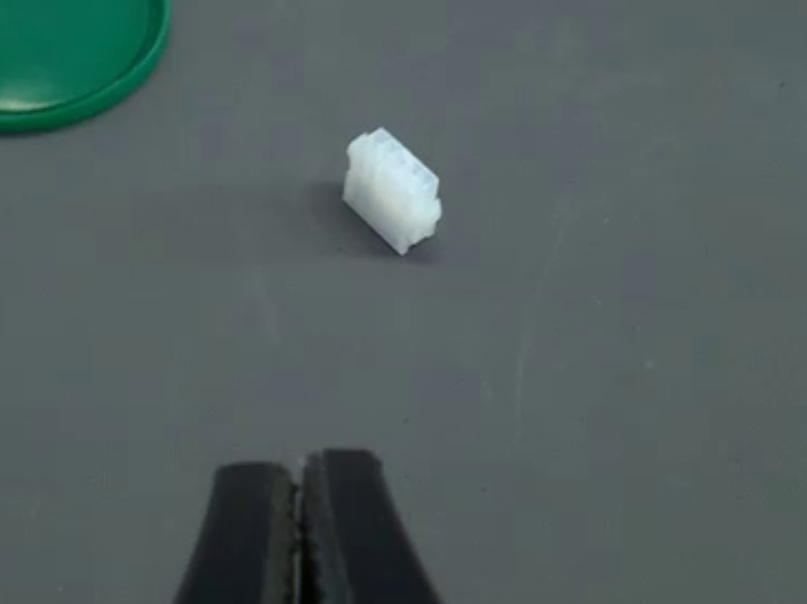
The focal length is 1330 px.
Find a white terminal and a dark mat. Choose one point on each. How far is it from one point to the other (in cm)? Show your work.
White terminal: at (393, 192), depth ≈ 35.1 cm
Dark mat: at (587, 395), depth ≈ 33.1 cm
Offset across the image ≈ 6.7 cm
Depth offset = 35.1 − 33.1 = 2.0 cm
Total distance = √(offset across the image² + depth offset²) = √(6.7² + 2.0²) = 7.0 cm
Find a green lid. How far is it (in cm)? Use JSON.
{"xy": [18, 20], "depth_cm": 40.3}
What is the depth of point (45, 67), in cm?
39.2
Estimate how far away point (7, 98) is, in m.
0.384
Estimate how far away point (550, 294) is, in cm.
34.9
